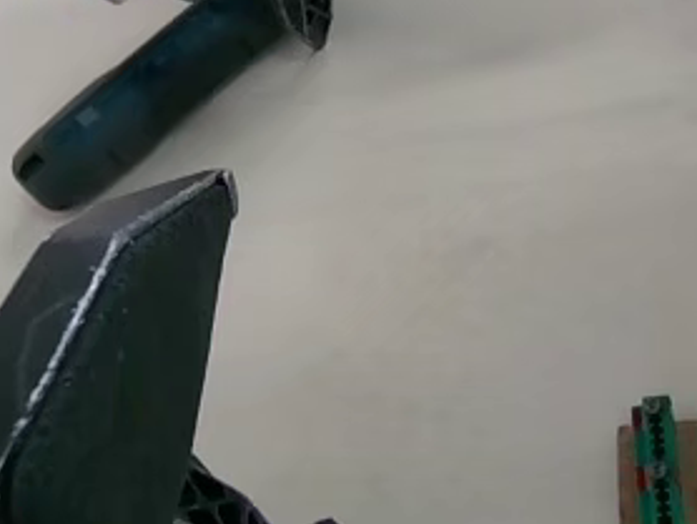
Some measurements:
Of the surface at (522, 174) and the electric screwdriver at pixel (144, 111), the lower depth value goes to the surface at (522, 174).
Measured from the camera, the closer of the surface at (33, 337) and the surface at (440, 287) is the surface at (33, 337).
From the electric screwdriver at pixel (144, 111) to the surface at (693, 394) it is 27 cm.
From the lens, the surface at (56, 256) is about 8 cm away.
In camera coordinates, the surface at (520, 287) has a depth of 36 cm.
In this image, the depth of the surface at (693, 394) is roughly 31 cm.
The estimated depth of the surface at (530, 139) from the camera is 40 cm.
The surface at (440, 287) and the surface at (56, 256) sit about 30 cm from each other.
